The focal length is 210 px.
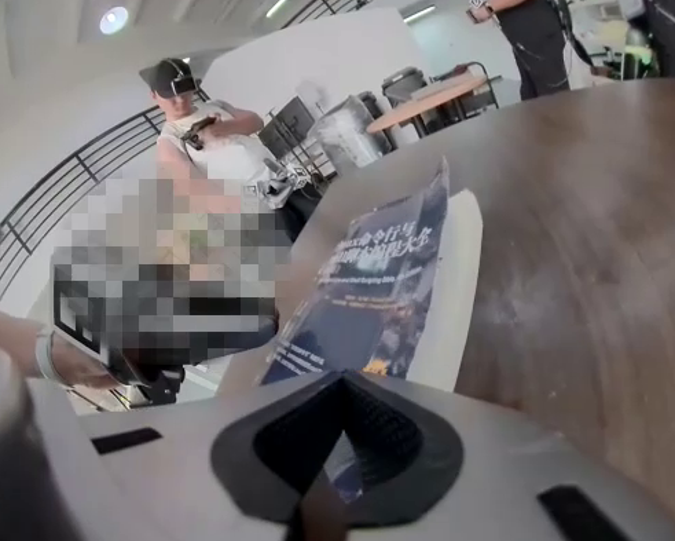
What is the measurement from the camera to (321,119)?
2.179 meters

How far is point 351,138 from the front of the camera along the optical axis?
7.178 feet

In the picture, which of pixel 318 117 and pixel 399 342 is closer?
pixel 399 342

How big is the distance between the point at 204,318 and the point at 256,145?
3.282 feet

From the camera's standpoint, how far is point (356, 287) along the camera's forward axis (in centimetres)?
20.2

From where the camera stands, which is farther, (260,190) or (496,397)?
(260,190)

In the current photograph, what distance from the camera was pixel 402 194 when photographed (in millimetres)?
353

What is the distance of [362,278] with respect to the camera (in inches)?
8.06

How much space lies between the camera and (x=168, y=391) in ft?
0.496

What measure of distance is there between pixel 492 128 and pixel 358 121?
226.5 cm

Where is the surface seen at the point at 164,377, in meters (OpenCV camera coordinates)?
(-0.158, 0.097, 0.145)

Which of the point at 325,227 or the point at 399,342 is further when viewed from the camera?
the point at 325,227

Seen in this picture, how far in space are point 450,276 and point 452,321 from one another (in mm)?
38

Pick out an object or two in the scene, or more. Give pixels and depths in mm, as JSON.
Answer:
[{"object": "book", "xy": [374, 271], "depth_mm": 201}]

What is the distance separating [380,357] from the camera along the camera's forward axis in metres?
0.143

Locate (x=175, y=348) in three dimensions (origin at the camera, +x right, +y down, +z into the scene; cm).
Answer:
(-12.6, 6.0, 13.2)

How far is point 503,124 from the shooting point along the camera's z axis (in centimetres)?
30.0

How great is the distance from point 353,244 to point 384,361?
0.148 metres
